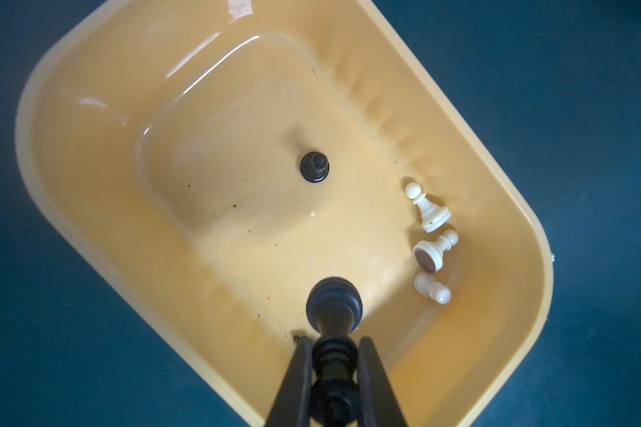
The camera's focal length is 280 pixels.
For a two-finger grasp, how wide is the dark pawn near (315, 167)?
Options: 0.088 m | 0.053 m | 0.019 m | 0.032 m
0.019 m
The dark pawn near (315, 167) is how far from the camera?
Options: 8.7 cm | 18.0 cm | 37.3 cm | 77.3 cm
18.0 cm
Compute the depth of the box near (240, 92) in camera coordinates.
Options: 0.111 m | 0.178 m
0.178 m
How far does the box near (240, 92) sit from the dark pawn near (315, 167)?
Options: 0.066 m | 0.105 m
0.066 m
